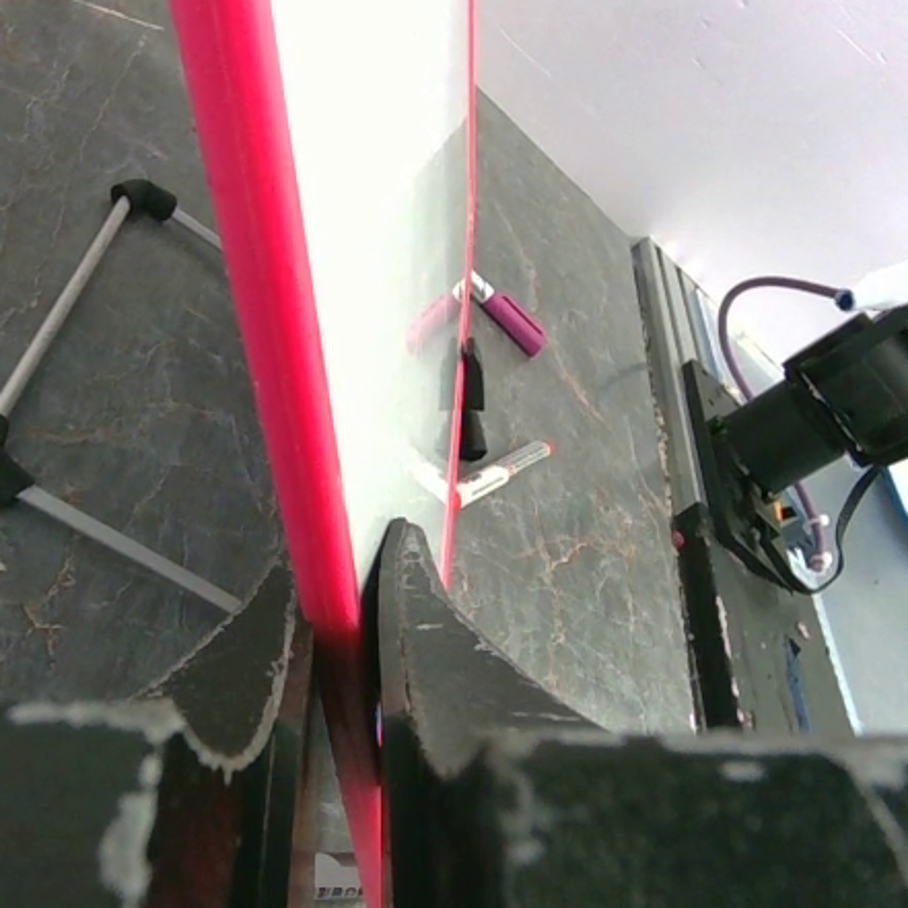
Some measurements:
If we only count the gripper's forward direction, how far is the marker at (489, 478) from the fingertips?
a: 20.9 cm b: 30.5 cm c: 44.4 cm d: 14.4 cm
d: 14.4 cm

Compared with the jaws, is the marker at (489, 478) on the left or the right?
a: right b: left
a: right

